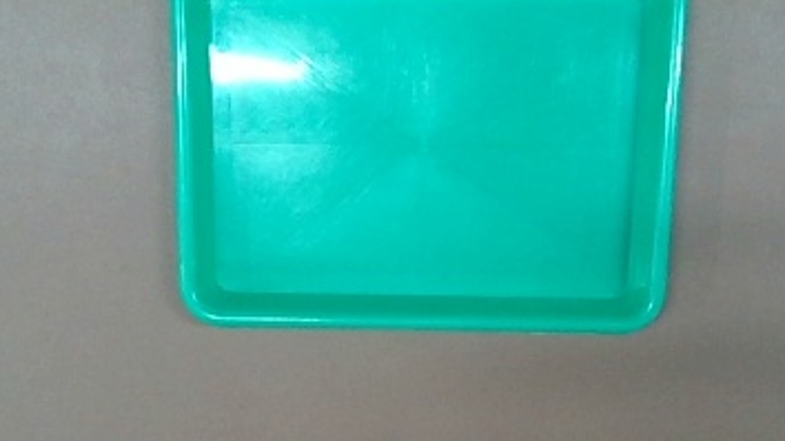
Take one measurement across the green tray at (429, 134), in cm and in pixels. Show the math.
Actual span ≈ 33.6 cm
Edges: (175, 133), (674, 143)
Apparent span = sqrt((674 - 175)^2 + (143 - 133)^2) = 499 px
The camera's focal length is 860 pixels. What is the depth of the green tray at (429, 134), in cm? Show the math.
Distance = focal length * actual span / apparent span = 860 * 33.6 / 499 = 57.9 cm
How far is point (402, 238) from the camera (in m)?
0.613
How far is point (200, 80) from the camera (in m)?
0.584
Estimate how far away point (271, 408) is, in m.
0.640
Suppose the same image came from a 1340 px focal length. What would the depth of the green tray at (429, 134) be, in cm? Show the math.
Distance = focal length * actual span / apparent span = 1340 * 33.6 / 499 = 90.2 cm
